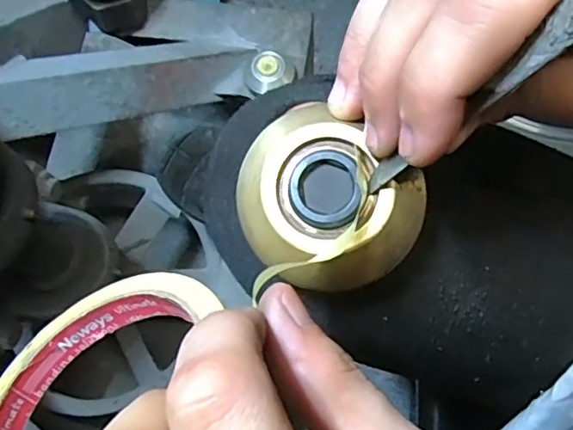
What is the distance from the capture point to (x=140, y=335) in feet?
2.34

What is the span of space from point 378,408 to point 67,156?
0.93 metres

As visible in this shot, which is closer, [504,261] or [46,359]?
[46,359]

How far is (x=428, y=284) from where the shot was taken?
0.21 meters

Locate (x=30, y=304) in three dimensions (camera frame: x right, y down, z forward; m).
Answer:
(-0.263, 0.092, 0.570)

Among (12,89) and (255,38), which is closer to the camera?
(12,89)

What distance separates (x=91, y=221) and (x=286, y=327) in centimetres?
50.6

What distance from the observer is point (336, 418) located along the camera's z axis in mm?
138

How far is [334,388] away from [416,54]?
8.6 cm

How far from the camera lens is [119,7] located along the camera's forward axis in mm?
673

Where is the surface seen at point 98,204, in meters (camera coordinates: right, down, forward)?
(-0.320, -0.018, 0.945)

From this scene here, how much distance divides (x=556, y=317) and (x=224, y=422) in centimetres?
18.1

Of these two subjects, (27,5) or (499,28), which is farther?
(27,5)

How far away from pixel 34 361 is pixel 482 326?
0.17 metres

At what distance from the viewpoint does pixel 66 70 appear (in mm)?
582

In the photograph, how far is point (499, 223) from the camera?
214 millimetres

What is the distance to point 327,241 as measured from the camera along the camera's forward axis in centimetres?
17.8

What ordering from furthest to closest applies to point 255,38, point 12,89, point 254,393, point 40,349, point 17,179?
point 255,38 → point 12,89 → point 17,179 → point 40,349 → point 254,393

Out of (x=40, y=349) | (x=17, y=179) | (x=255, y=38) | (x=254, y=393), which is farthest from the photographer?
(x=255, y=38)

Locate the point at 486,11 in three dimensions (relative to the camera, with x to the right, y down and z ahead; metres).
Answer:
(0.045, -0.046, 0.125)

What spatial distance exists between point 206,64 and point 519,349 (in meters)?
0.53

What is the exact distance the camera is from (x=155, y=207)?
76.1cm

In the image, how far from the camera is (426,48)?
0.444 feet
